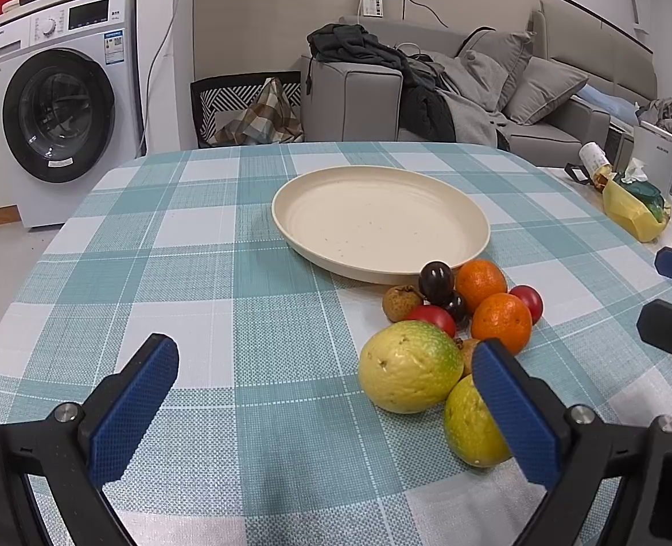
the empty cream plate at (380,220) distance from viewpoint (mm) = 335
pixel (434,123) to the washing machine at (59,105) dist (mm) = 1400
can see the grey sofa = yes
